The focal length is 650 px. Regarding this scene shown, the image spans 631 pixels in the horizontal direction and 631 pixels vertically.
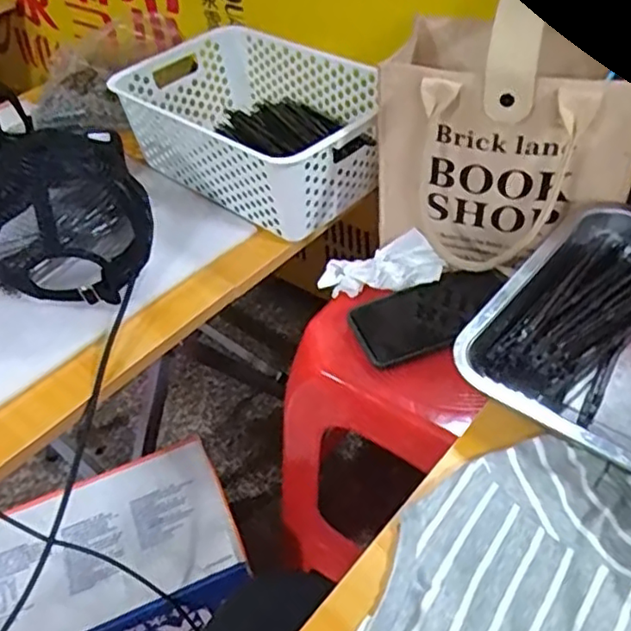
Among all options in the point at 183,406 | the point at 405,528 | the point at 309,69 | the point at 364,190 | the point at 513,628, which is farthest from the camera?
the point at 183,406

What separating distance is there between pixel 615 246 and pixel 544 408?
196mm

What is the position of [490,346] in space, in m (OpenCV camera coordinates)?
(0.133, 0.023, 0.494)

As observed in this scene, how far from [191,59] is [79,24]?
387 millimetres

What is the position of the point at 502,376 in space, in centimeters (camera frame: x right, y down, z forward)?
(13.9, 4.5, 48.4)

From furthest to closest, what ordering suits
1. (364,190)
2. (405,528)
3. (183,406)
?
1. (183,406)
2. (364,190)
3. (405,528)

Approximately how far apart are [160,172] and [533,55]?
45.1 centimetres

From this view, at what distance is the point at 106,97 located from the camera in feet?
2.777

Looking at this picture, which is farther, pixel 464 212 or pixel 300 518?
pixel 300 518

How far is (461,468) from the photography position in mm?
432

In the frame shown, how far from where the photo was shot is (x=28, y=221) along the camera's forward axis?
0.686 meters

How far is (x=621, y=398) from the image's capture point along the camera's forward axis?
18.38 inches

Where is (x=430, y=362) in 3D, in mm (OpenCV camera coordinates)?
(108, 44, 612)

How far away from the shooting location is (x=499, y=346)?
0.494 m

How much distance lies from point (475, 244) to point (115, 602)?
22.03 inches

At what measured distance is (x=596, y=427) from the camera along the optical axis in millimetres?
451

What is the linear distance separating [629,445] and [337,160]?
1.227ft

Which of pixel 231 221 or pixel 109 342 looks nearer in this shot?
pixel 109 342

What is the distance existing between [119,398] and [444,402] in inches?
29.65

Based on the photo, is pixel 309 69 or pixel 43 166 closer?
pixel 43 166

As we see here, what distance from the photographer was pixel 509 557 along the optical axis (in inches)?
15.42

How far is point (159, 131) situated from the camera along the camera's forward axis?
754mm

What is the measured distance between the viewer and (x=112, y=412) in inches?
46.38
